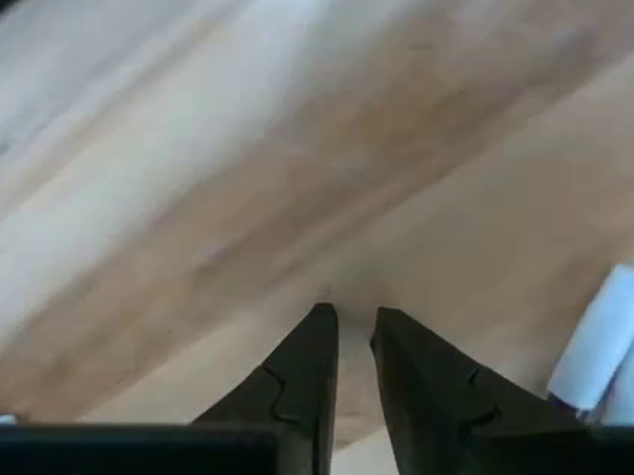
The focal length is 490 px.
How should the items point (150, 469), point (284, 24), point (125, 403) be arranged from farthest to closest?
1. point (125, 403)
2. point (284, 24)
3. point (150, 469)

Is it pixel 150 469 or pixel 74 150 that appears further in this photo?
pixel 74 150

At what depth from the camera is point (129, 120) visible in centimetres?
9.9

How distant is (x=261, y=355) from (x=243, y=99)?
57 millimetres

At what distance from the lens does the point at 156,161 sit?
0.101 metres

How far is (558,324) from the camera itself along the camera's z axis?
0.341 feet

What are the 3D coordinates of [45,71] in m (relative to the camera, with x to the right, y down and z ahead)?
(-0.055, -0.034, 0.097)

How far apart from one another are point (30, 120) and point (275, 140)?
0.170 feet

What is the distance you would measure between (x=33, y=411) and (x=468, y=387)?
11.3cm

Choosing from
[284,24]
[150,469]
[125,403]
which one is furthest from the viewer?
[125,403]

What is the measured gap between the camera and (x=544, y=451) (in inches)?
1.74

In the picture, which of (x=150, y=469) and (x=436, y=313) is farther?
(x=436, y=313)

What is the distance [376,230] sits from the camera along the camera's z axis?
0.101 metres

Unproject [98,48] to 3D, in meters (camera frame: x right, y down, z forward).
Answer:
(-0.043, -0.037, 0.095)

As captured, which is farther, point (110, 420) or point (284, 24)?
point (110, 420)

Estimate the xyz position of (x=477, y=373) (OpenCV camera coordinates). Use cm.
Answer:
(2.4, 2.1, 7.3)

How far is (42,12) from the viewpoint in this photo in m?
0.094

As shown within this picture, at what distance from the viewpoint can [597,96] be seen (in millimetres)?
89

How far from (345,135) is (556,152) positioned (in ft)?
0.134

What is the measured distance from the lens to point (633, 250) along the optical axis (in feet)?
0.320

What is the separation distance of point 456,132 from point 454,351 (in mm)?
41

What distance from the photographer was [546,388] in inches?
4.29

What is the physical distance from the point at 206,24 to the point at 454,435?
3.23 inches
